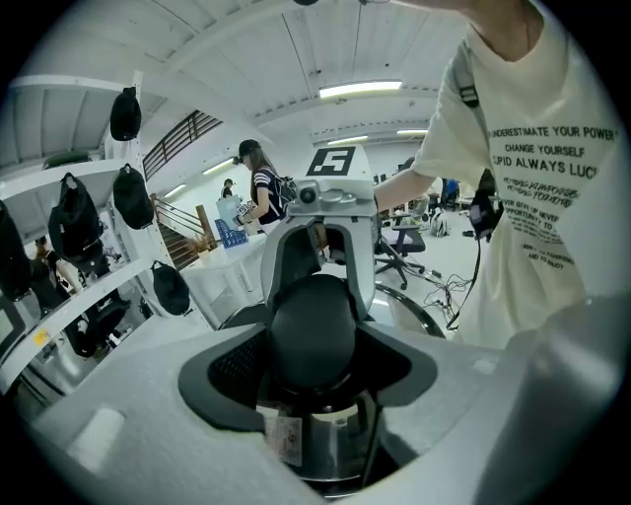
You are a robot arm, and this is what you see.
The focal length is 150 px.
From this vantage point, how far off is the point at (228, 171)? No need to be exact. 381 centimeters.
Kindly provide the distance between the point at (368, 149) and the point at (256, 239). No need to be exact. 518 centimeters.
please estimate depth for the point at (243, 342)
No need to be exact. 7 centimeters.
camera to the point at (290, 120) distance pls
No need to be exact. 281 centimeters.
